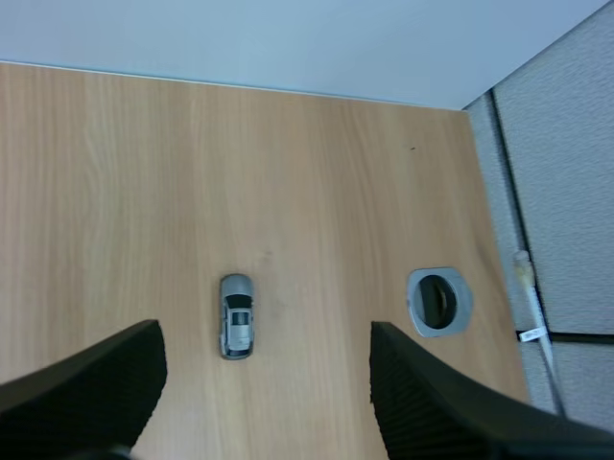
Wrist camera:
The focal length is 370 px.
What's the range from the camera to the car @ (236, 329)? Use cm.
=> Approx. 28.8 centimetres
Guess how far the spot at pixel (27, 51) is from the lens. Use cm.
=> Approx. 27.8 centimetres
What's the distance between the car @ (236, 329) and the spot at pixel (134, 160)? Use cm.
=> Approx. 16.3 centimetres
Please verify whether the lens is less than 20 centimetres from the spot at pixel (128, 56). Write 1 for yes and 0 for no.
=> 0
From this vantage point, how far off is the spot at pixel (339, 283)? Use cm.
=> Approx. 35.0 centimetres
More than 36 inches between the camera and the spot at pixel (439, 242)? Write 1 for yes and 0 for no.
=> 0
